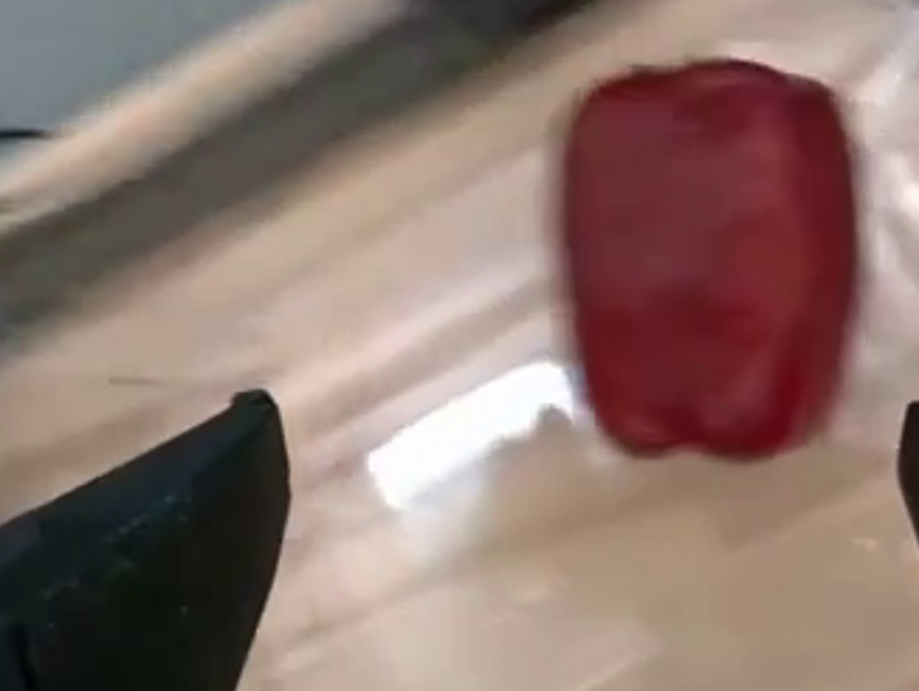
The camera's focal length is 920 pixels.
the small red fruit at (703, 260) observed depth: 7.3 inches
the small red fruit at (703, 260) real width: 2.7 inches
